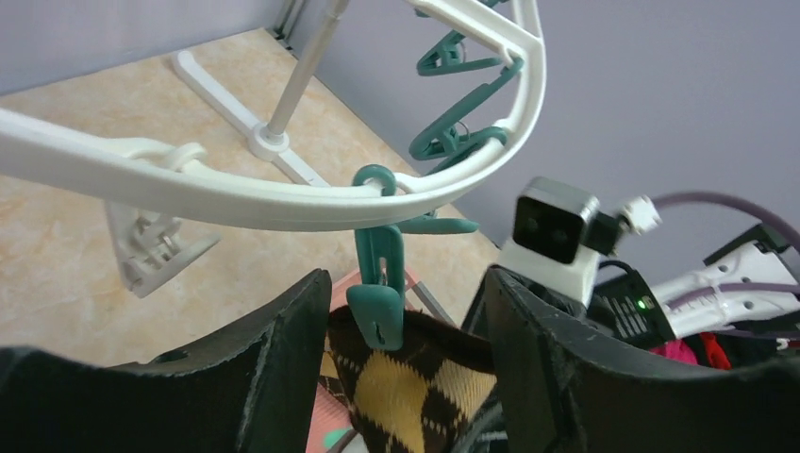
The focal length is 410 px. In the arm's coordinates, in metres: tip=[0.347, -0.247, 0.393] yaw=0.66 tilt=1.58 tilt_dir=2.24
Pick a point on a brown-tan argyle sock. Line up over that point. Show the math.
Brown-tan argyle sock: pixel (412, 391)
Where the gripper would land: (354, 326)
Error right in the image ≈ 0.026 m
Error up in the image ≈ -0.025 m
Image right, in the arm's axes = (cos(yaw), sin(yaw)) = (cos(0.66), sin(0.66)) = (0.790, 0.613)
Image up, in the arm's axes = (-sin(yaw), cos(yaw)) = (-0.613, 0.790)
Move = error right × image right + error up × image up = 0.026 × (0.790, 0.613) + (-0.025) × (-0.613, 0.790) = (0.036, -0.004) m
New position = tip + move = (0.347, -0.247) + (0.036, -0.004) = (0.383, -0.251) m
Distance to move = √(0.036² + (-0.004)²) = 0.036 m
Lined up already (within 0.02 m)? 0.036 ≥ 0.02, so no
